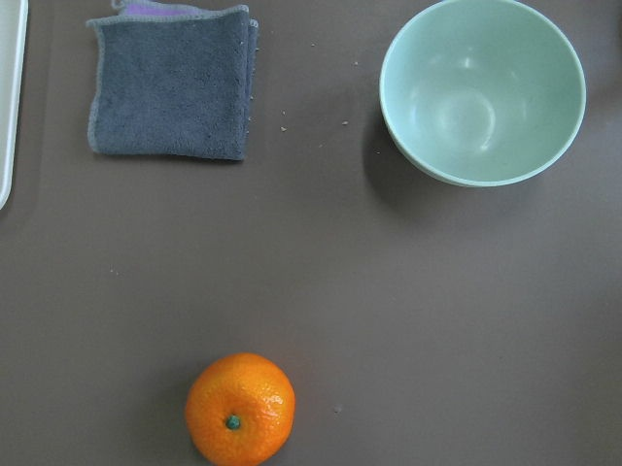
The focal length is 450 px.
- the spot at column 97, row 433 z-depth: 335 millimetres
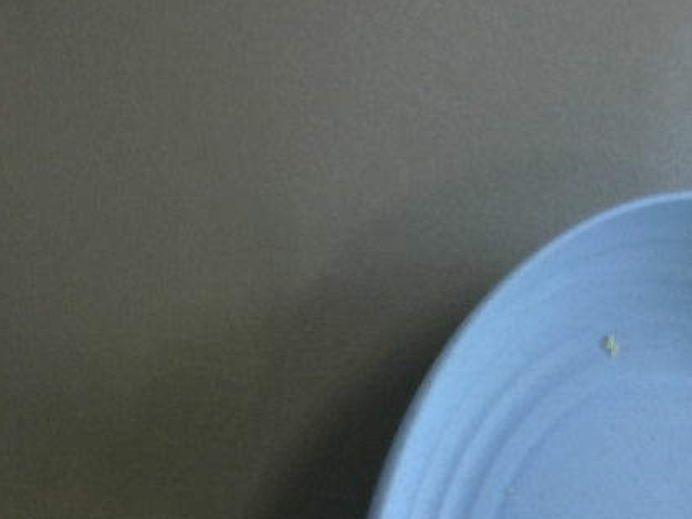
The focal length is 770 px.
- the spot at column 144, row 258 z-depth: 184 millimetres
